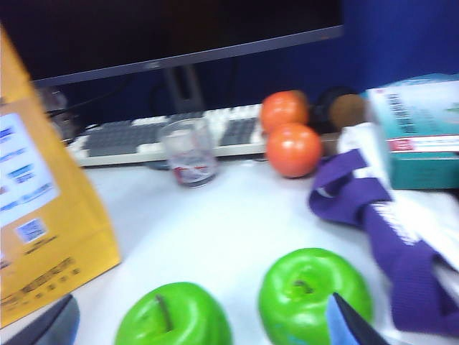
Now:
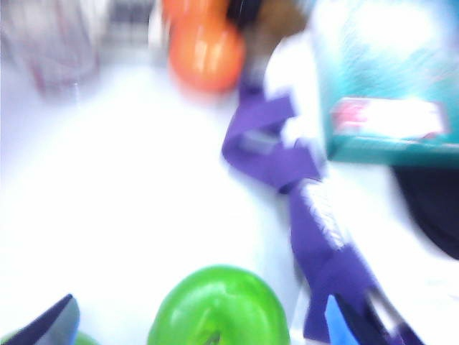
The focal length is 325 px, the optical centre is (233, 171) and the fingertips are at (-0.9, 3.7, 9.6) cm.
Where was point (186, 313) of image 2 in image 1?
[280, 276]
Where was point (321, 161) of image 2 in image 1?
[388, 188]
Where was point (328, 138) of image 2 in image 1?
[390, 170]
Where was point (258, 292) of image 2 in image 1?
[338, 258]
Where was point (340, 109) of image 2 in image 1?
[394, 144]
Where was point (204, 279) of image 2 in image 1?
[294, 254]
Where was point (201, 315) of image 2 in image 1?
[293, 275]
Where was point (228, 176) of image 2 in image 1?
[315, 225]
